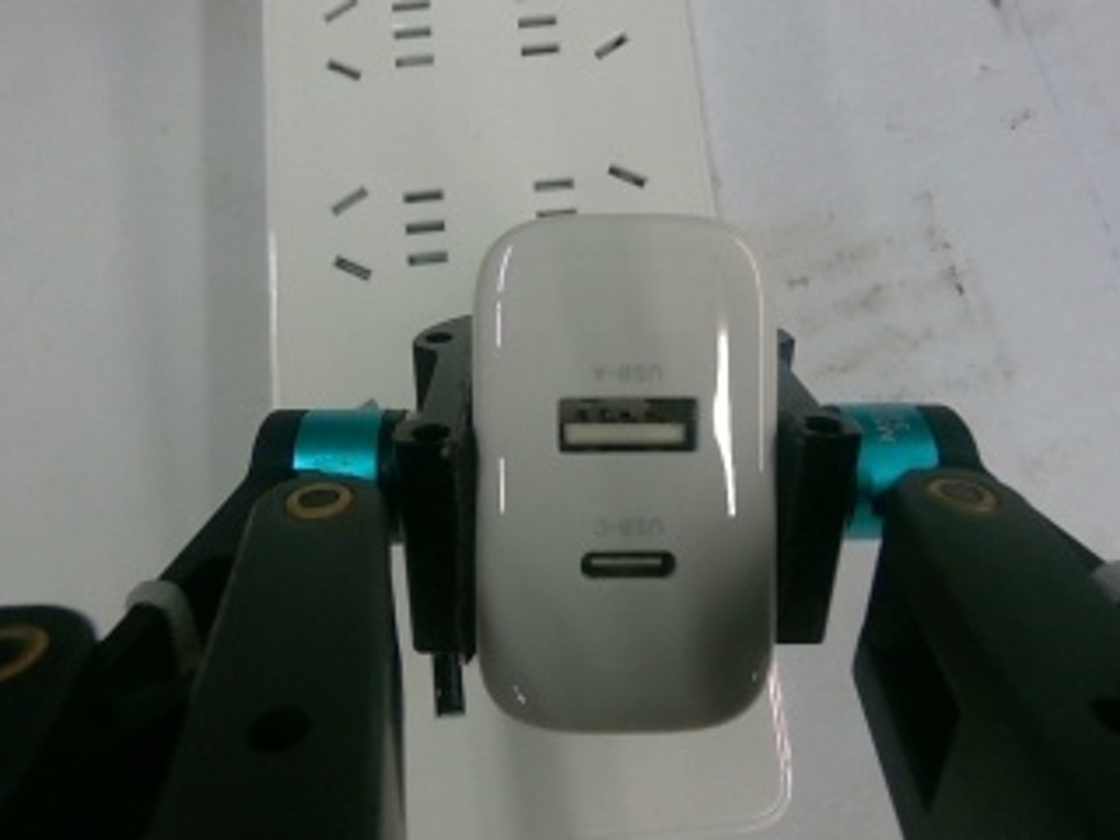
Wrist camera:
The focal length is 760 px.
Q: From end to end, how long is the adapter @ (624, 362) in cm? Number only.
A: 6.0
